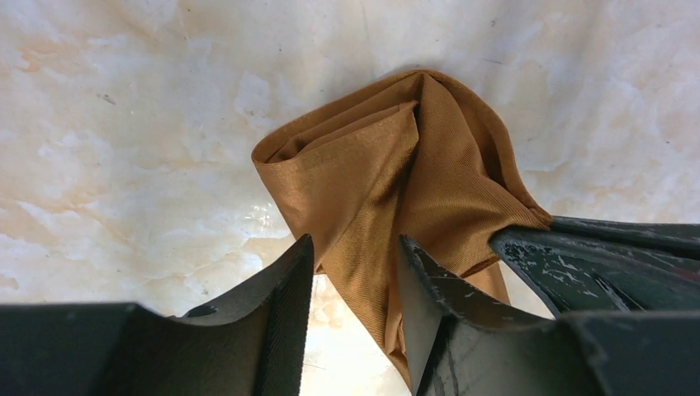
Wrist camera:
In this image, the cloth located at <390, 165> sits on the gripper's right.
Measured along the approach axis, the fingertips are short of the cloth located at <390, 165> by 2.5 cm.
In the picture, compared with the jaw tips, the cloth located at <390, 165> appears higher.
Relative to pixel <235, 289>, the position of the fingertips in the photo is higher.
